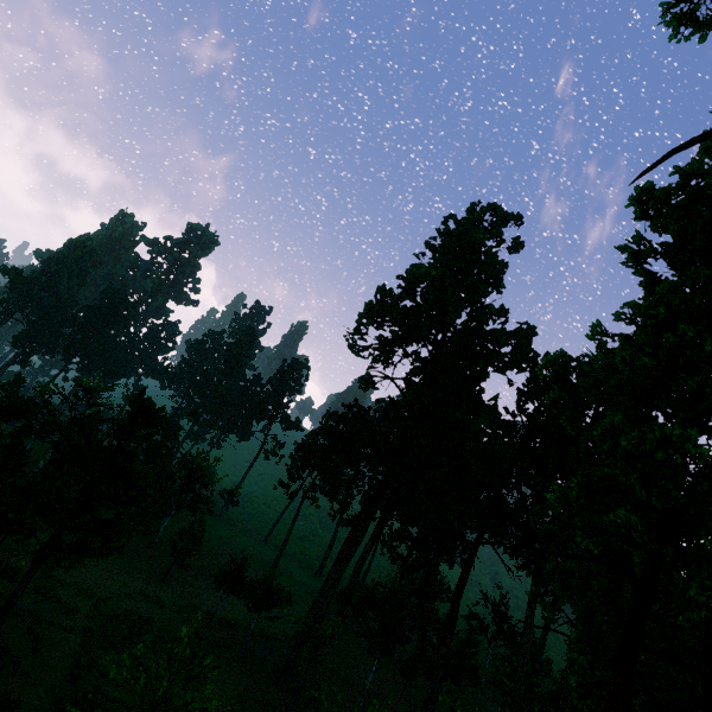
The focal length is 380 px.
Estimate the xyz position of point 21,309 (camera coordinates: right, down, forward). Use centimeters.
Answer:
(-6177, -861, 6924)

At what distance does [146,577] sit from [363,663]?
21.4 meters

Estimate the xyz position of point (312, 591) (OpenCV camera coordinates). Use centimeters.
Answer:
(-548, 2954, 4700)

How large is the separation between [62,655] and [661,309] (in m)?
26.4

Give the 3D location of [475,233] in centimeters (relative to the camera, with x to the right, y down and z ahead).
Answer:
(1339, -1382, 4331)

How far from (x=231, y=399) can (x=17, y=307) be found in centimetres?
4344

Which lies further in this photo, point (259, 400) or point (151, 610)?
point (259, 400)

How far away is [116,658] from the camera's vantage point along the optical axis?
18.3m

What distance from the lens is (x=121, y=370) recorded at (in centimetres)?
7462

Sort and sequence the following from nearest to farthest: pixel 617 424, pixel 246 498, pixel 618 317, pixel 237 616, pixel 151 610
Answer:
1. pixel 617 424
2. pixel 618 317
3. pixel 151 610
4. pixel 237 616
5. pixel 246 498

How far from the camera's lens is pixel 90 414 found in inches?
1659

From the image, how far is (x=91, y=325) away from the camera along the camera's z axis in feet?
228

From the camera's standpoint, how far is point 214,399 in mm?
71923

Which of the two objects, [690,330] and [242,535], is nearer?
[690,330]

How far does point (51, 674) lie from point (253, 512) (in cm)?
5842

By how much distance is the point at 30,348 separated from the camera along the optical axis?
6982 cm

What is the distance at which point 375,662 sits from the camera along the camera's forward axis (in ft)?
86.3

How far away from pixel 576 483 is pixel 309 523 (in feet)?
234

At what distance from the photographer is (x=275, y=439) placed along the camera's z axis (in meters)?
68.0

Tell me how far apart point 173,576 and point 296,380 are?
39.4 m

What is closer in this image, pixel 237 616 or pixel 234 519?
pixel 237 616

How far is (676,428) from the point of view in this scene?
25.9 ft

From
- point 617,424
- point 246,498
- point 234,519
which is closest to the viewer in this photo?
point 617,424
